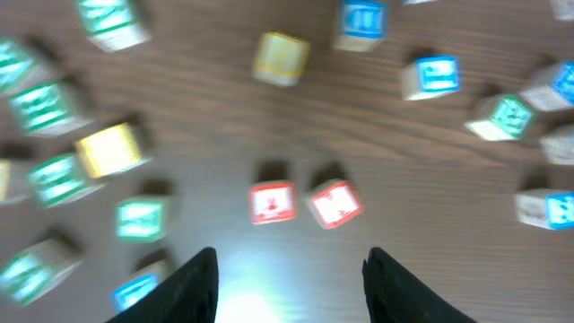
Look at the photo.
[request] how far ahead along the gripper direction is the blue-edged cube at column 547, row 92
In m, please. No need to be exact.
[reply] 0.19 metres
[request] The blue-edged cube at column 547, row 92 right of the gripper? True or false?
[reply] true
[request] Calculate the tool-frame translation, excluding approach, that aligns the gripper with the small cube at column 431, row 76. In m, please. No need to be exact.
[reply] 0.12 metres to the right / 0.03 metres up
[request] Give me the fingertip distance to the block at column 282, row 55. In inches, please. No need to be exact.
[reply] 7 inches
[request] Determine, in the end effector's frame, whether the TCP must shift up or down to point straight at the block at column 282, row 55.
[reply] up
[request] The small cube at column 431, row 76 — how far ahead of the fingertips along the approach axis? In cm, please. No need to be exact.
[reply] 17 centimetres
